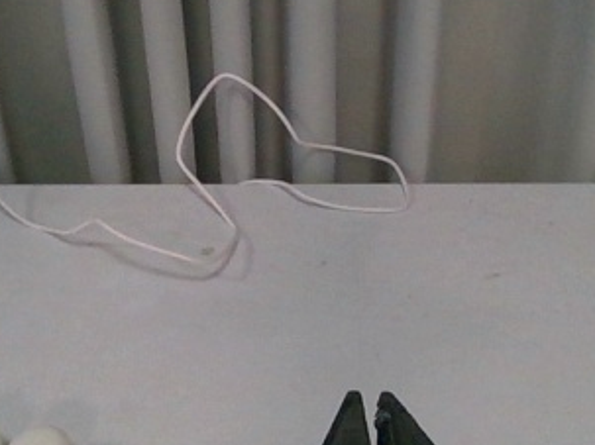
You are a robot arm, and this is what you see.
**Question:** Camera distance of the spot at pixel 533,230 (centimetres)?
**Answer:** Somewhere near 53.5cm.

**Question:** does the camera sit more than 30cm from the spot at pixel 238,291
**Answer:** Yes.

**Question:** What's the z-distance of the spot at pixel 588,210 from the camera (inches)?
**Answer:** Looks like 21.9in.

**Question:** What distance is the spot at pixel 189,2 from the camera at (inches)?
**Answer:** About 22.3in from the camera.

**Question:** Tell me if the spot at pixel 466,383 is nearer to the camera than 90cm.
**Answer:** Yes.

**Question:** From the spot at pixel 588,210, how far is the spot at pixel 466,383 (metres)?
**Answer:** Around 0.215m.

